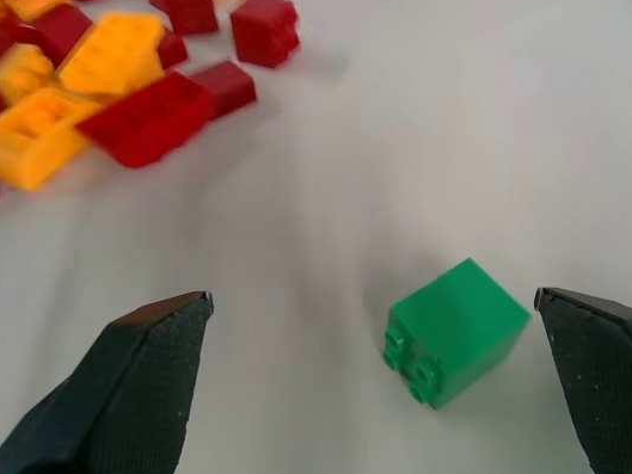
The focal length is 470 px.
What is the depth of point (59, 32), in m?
0.264
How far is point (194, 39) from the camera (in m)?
0.308
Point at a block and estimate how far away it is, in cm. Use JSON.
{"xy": [455, 332], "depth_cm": 14.4}
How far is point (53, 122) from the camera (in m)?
0.230
